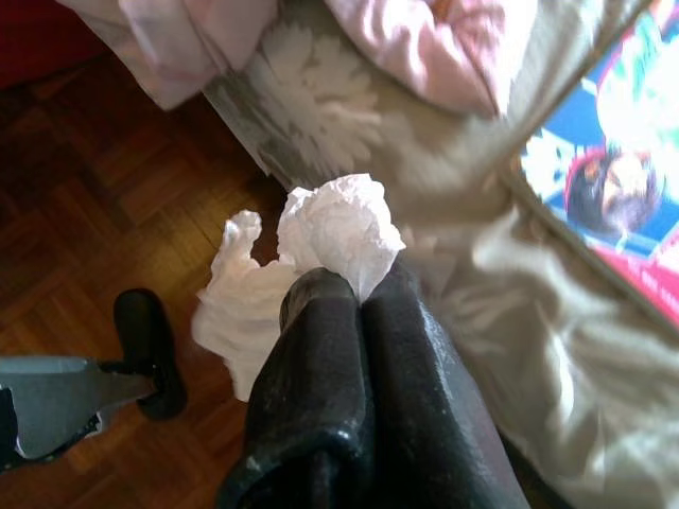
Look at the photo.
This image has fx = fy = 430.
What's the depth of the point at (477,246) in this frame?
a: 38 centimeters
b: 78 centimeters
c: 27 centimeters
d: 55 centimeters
c
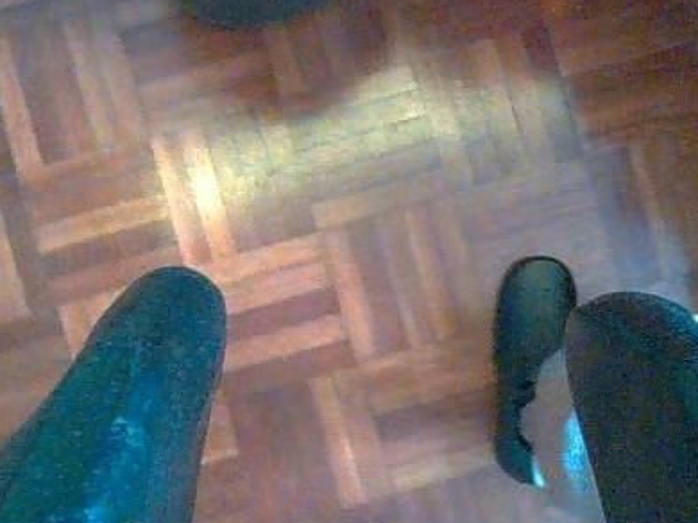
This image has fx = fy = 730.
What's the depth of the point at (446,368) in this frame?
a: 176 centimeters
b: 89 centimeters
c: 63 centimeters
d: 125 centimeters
c
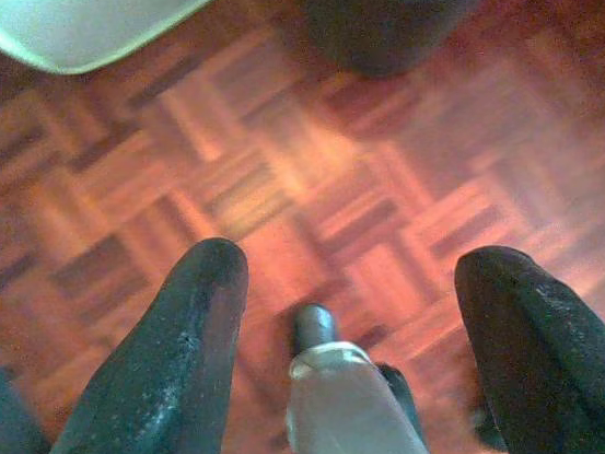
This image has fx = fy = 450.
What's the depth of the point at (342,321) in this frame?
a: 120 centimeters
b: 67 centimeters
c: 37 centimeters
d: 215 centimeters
b
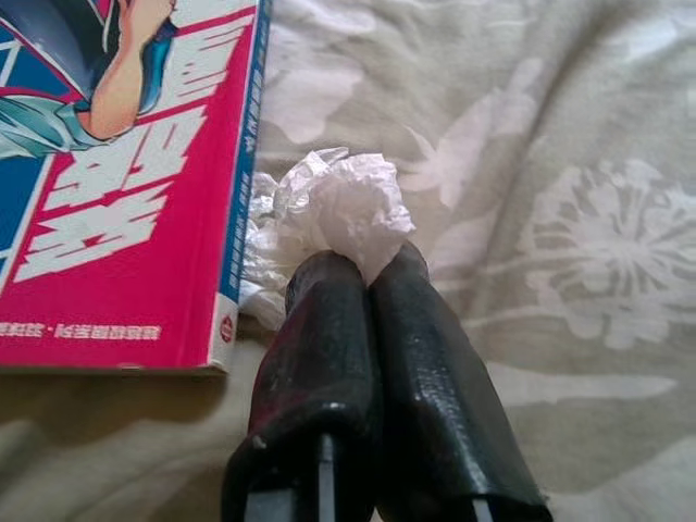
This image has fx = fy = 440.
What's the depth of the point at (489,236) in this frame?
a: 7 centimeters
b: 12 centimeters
b
